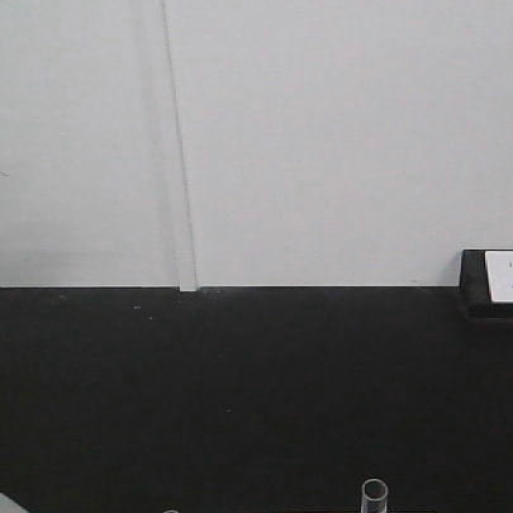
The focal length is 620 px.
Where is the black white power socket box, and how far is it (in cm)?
(494, 284), 92.5 cm
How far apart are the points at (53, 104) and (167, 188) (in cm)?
19.5
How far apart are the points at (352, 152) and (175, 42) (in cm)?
28.9
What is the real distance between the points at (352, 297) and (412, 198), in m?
0.184
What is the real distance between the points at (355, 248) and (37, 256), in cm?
50.7
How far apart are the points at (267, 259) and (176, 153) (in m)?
0.216
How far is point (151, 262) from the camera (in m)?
0.993
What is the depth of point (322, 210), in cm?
95.7
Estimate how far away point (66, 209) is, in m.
0.963
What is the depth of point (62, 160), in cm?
92.7
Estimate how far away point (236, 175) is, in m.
0.926
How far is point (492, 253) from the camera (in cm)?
96.0
